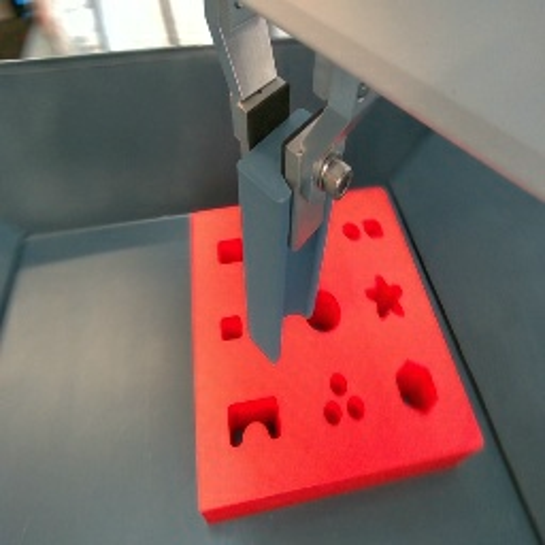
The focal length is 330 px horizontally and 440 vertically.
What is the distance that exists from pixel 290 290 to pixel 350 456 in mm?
130

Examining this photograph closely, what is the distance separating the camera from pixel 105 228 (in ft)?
1.390

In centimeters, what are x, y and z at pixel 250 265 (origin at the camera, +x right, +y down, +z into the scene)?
(-0.8, -0.3, 16.4)

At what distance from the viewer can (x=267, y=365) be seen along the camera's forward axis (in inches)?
11.47

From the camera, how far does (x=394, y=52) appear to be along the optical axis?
0.067 metres

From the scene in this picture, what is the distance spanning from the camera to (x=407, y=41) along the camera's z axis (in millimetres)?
65

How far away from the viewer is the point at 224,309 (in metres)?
0.316

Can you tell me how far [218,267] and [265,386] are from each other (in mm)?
106

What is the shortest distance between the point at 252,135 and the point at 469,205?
13.34 inches

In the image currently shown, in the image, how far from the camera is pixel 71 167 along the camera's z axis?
1.255ft

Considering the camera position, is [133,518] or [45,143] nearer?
[133,518]

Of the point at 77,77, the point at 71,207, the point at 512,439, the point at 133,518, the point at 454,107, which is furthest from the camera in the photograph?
the point at 71,207

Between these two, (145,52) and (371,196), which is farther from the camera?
(371,196)

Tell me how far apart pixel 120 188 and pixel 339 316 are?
0.937 feet

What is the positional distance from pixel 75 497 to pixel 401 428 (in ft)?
0.919

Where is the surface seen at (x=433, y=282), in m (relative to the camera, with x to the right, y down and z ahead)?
(0.198, 0.009, 0.391)

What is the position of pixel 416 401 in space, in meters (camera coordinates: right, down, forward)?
(0.142, 0.092, 0.313)

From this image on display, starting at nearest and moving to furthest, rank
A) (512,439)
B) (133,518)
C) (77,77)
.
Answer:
1. (133,518)
2. (512,439)
3. (77,77)

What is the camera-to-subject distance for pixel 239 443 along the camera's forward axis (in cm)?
28.7

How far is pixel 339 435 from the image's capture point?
266 mm

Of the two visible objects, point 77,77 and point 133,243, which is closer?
point 77,77

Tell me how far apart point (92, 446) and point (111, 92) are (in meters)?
0.269

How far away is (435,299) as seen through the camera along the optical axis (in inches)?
15.29
